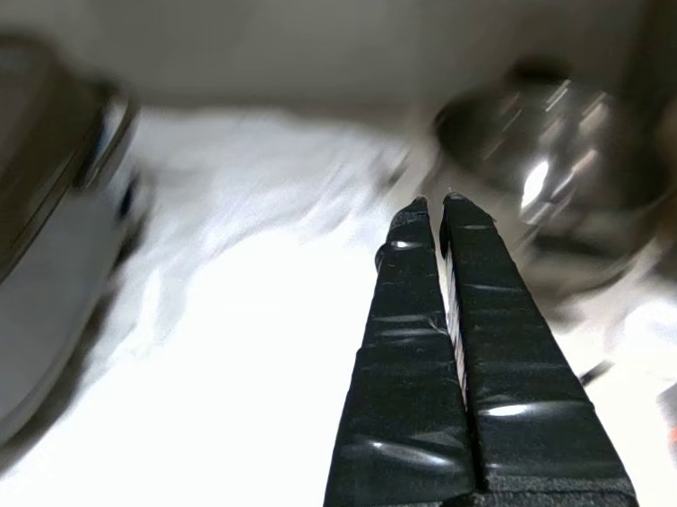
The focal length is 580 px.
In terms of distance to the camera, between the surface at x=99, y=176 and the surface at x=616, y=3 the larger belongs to the surface at x=616, y=3.
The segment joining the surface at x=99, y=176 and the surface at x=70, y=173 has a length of 4cm.
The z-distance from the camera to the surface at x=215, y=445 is 45cm.
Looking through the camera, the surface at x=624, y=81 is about 66cm away.
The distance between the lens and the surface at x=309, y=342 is 52cm.
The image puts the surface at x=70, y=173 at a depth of 45cm.
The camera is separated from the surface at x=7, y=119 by 41cm.
